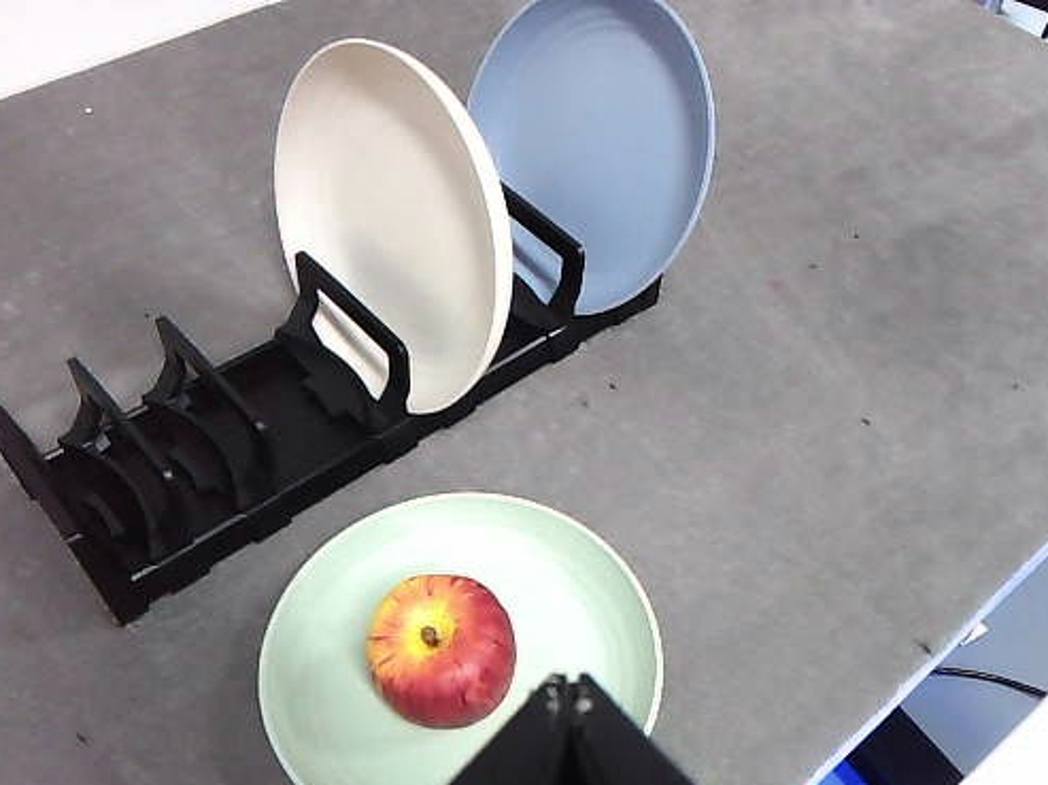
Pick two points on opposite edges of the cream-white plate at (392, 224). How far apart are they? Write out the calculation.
Physical size: about 19.9 cm
Opposite edges: (341, 42), (446, 408)
Size in pixels = sqrt((446 - 341)^2 + (408 - 42)^2) = 381 px
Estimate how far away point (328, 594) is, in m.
0.515
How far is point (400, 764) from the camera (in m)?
0.475
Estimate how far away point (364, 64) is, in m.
0.513
